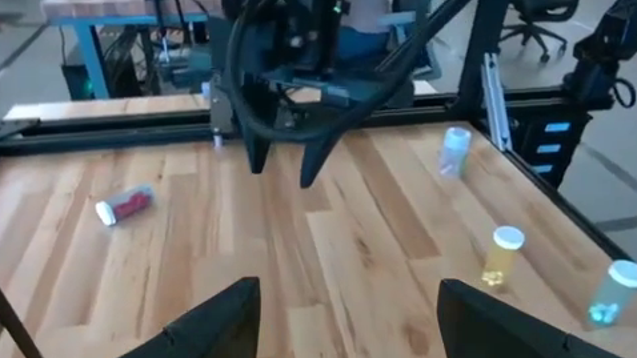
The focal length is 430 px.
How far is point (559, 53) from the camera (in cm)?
350.1
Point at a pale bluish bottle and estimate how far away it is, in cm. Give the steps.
Pixel: (456, 140)
Edge pixels: (448, 175), (460, 127)
Size in pixels = √((460 - 448)² + (175 - 127)²) = 49 px
True size ≈ 6.6 cm
Depth = focal length × true size / size in pixels = 430 × 6.6 / 49 = 57.9 cm
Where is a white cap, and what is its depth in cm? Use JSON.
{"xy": [628, 273], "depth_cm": 36.8}
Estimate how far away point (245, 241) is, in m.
0.486
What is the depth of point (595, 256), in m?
0.475
